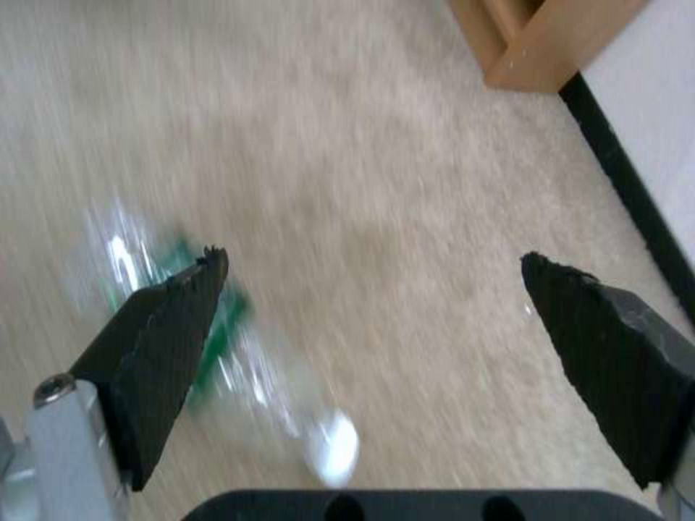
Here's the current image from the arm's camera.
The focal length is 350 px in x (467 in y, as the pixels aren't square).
Which is at a greater distance from the camera, the spot at pixel [232, 37] or the bottle @ [239, 368]? The spot at pixel [232, 37].
Please report the distance between the lens and the spot at pixel [596, 65]. Around 779 millimeters.
Which object, the spot at pixel [65, 286] or the spot at pixel [289, 182], has more distance to the camera? The spot at pixel [289, 182].
Compute the norm of the vector from the bottle @ [239, 368] to the spot at pixel [364, 74]. Around 305 millimeters.
I'd like to know how much farther the spot at pixel [364, 74] is than the spot at pixel [432, 433] from where the camera is. Around 124 millimeters.
500 millimeters: is the spot at pixel [234, 132] farther than that from the camera? Reply YES or NO. NO.
How far from the spot at pixel [65, 286] is the spot at pixel [234, 132]? Around 148 millimeters.
